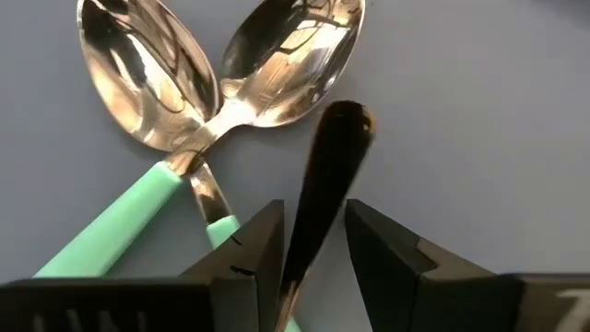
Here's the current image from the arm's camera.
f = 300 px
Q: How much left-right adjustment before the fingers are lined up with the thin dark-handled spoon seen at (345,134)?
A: Right 0.006 meters
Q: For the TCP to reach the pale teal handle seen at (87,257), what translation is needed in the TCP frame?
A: Left 0.084 meters, down 0.012 meters and back 0.007 meters
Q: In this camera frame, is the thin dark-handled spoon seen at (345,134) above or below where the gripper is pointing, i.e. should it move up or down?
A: Up
